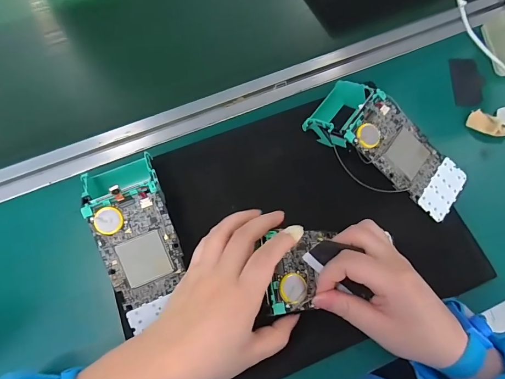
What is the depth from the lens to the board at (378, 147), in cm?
34.3
